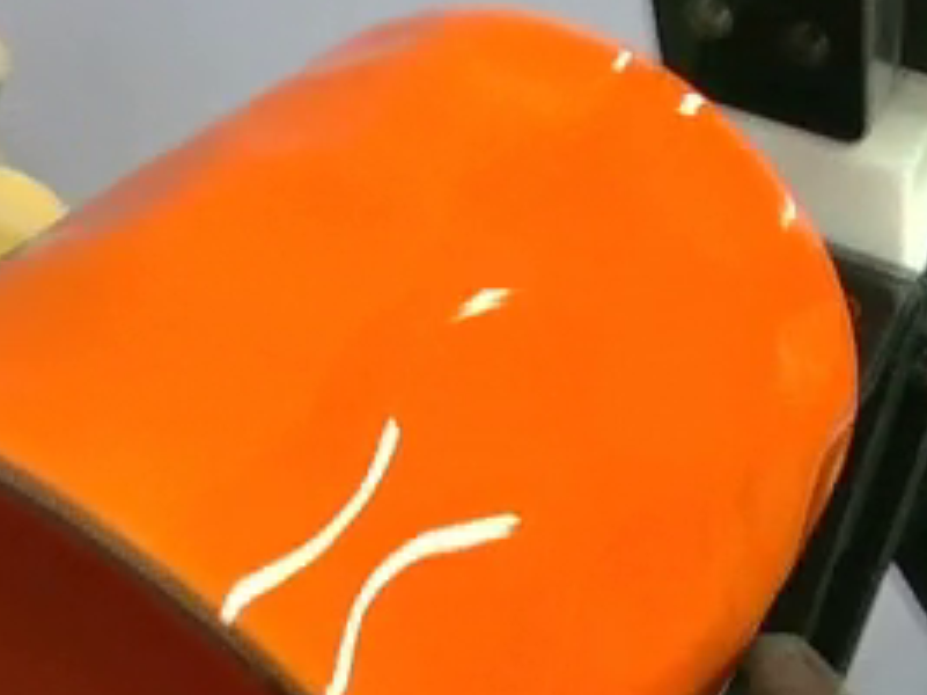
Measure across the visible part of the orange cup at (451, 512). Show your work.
True size ≈ 7.3 cm
Endpoints: (13, 257), (727, 674)
Size in pixels = √((727 - 13)² + (674 - 257)²) = 827 px
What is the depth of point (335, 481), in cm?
9.9
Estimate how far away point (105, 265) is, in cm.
10.4
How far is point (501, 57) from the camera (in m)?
0.129
